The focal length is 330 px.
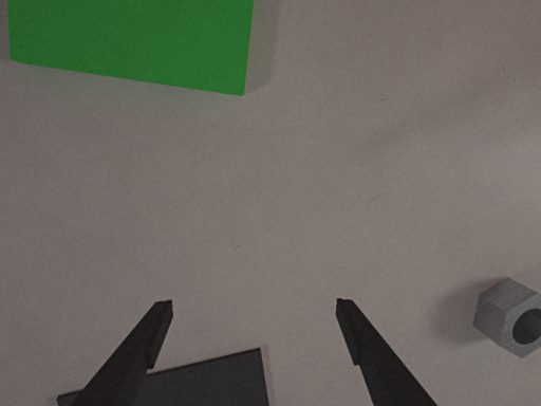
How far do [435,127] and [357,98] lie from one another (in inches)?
1.88

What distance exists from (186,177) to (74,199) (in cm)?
5.1

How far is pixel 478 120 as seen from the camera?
178mm

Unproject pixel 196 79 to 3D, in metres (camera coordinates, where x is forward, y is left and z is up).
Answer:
(0.137, 0.031, 0.052)

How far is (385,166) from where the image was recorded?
17.4 cm

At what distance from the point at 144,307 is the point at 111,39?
12.4 cm

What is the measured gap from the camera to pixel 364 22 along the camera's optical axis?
0.505 ft

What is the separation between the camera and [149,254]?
161 millimetres

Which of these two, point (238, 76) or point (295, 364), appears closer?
point (238, 76)

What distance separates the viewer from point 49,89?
0.137 meters

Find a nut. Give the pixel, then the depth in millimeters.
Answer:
(505, 312), 189 millimeters

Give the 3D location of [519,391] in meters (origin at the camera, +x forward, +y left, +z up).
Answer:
(0.237, -0.180, -0.137)

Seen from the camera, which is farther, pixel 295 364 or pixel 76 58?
pixel 295 364

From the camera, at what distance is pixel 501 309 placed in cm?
19.2

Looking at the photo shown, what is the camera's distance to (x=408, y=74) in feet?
0.539

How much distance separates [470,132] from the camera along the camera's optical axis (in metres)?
0.179

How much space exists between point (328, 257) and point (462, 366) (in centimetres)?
13.2

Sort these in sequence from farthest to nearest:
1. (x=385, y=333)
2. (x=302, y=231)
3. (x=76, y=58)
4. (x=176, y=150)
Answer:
(x=385, y=333)
(x=302, y=231)
(x=176, y=150)
(x=76, y=58)
